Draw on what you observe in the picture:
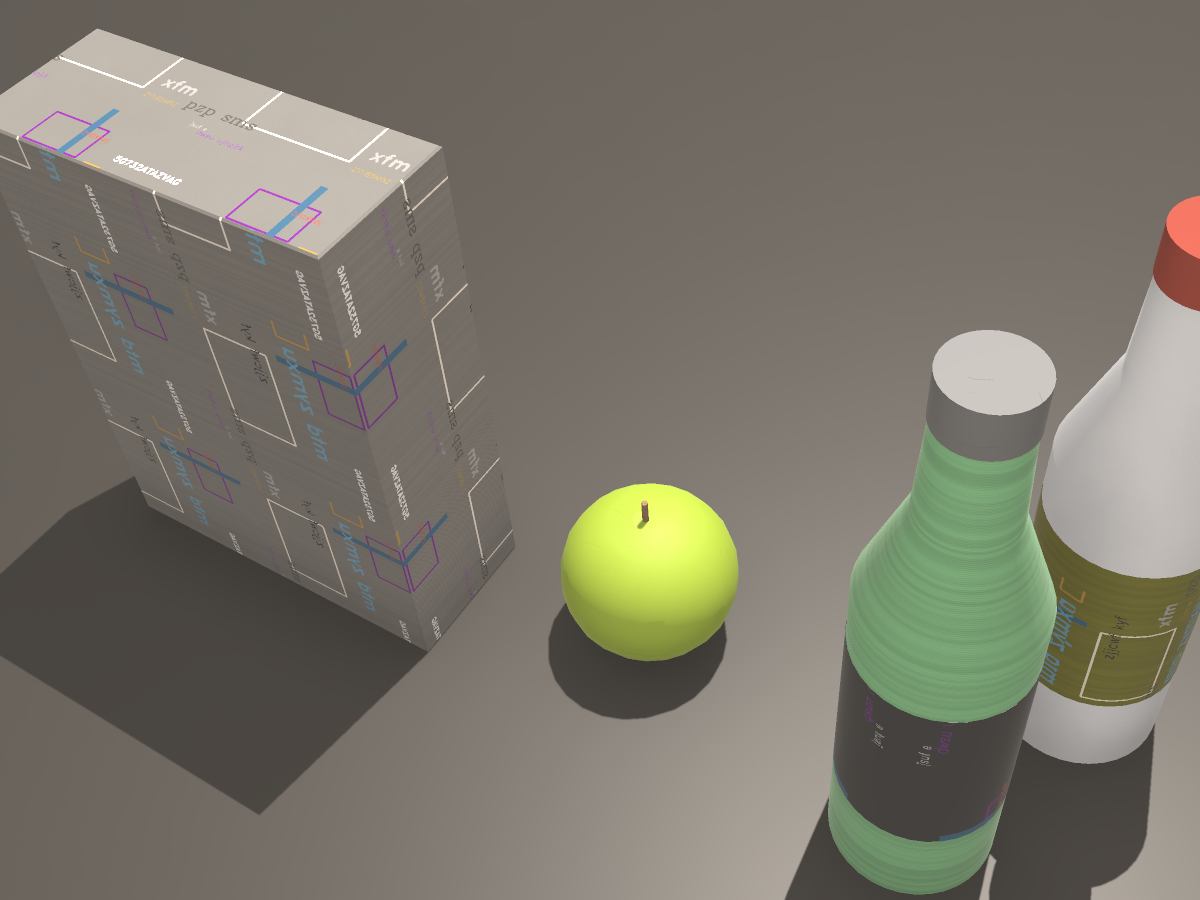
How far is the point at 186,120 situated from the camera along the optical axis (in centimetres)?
49.0

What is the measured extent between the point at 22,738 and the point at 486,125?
43.3 centimetres

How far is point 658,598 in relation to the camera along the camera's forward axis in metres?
0.539

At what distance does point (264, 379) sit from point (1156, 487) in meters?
0.298

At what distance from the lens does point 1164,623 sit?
1.554 feet

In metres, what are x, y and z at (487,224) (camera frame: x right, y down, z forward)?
(-0.061, -0.121, 0.777)

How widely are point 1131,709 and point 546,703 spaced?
21.9 cm

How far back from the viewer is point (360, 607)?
1.971 feet

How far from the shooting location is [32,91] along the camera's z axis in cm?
50.9

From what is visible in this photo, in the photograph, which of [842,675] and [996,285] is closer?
[842,675]

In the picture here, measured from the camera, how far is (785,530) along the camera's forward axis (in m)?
0.623

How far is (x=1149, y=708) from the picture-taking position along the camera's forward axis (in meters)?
0.519

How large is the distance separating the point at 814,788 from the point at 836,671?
0.174ft

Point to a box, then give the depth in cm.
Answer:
[268,322], 48.0 cm

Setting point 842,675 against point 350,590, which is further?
point 350,590

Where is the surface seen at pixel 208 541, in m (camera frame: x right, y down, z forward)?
(-0.174, 0.041, 0.642)

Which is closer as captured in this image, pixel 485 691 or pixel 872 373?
pixel 485 691

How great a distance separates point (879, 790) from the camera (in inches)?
18.43
